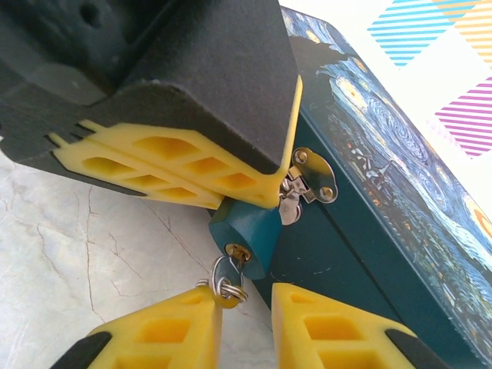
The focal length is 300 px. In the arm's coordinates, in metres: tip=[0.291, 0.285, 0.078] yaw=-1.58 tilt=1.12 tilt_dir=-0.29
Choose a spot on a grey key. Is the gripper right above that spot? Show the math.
Grey key: at (228, 270)
Where the gripper would land: (176, 328)
Gap right in the picture: about -0.011 m (measured parallel to the ground, though from here the point appears right of the landing spot)
Gap up in the picture: about 0.006 m
Picture right, in the arm's axes = (cos(yaw), sin(yaw)) = (cos(-1.58), sin(-1.58)) = (-0.009, -1.000)
Picture up, in the arm's axes = (-sin(yaw), cos(yaw)) = (1.000, -0.009)
Move = gap right * picture right + gap up * picture up = -0.011 * (-0.009, -1.000) + 0.006 * (1.000, -0.009) = (0.006, 0.011) m
Goal = tip + move = (0.291, 0.285) + (0.006, 0.011) = (0.297, 0.296) m
Distance to move = sqrt(0.006^2 + 0.011^2) = 0.013 m
Lined up (within 0.02 m)? 0.013 < 0.02, so yes
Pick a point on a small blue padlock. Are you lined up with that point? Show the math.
Small blue padlock: at (244, 229)
Where the gripper would land: (176, 328)
Gap right in the picture: about -0.010 m (measured parallel to the ground, though from here the point appears right of the landing spot)
Gap up in the picture: about 0.015 m
Picture right, in the arm's axes = (cos(yaw), sin(yaw)) = (cos(-1.58), sin(-1.58)) = (-0.009, -1.000)
Picture up, in the arm's axes = (-sin(yaw), cos(yaw)) = (1.000, -0.009)
Move = gap right * picture right + gap up * picture up = -0.010 * (-0.009, -1.000) + 0.015 * (1.000, -0.009) = (0.015, 0.010) m
Goal = tip + move = (0.291, 0.285) + (0.015, 0.010) = (0.306, 0.295) m
Distance to move = sqrt(0.015^2 + 0.010^2) = 0.018 m
Lined up (within 0.02 m)? 0.018 < 0.02, so yes
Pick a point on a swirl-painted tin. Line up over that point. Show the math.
Swirl-painted tin: at (384, 201)
Where the gripper would land: (176, 328)
Gap right in the picture: about 0.042 m
Gap up in the picture: about 0.033 m
Picture right, in the arm's axes = (cos(yaw), sin(yaw)) = (cos(-1.58), sin(-1.58)) = (-0.009, -1.000)
Picture up, in the arm's axes = (-sin(yaw), cos(yaw)) = (1.000, -0.009)
Move = gap right * picture right + gap up * picture up = 0.042 * (-0.009, -1.000) + 0.033 * (1.000, -0.009) = (0.033, -0.042) m
Goal = tip + move = (0.291, 0.285) + (0.033, -0.042) = (0.324, 0.243) m
Distance to move = sqrt(0.033^2 + (-0.042)^2) = 0.053 m
Lined up before the move (within 0.02 m)? 0.053 >= 0.02, so no
